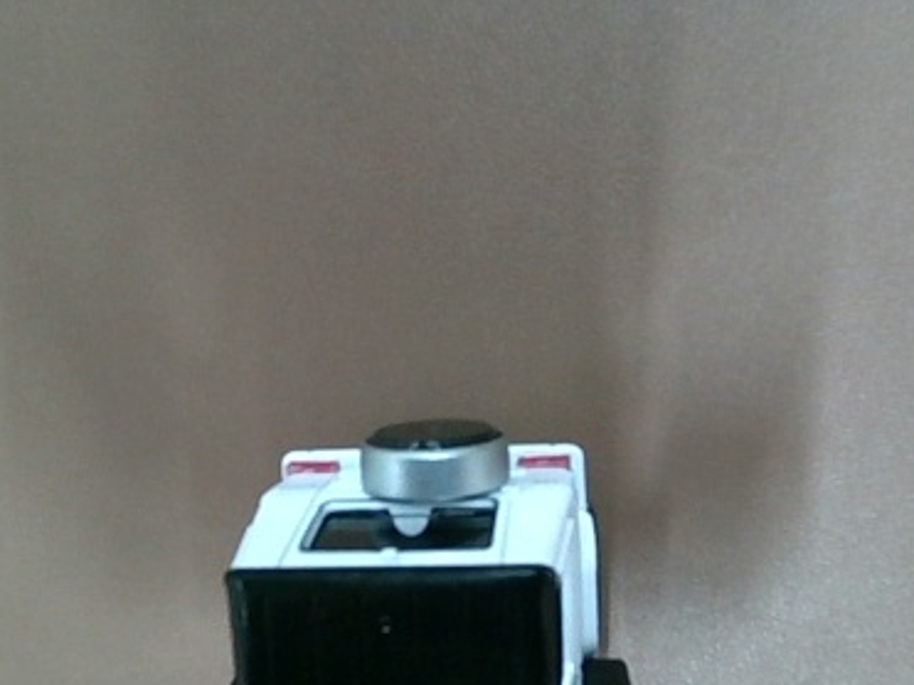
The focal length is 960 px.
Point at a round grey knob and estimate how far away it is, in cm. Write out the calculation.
Pixel: (434, 462)
Edge pixels: (360, 462), (508, 462)
Size in pixels = 508 - 360 = 148 px
Actual size ~ 2.1 cm
Depth = focal length * actual size / size in pixels = 960 * 2.1 / 148 = 13.6 cm
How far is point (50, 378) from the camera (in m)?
0.17
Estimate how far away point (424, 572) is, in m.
0.12
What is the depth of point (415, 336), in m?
0.17
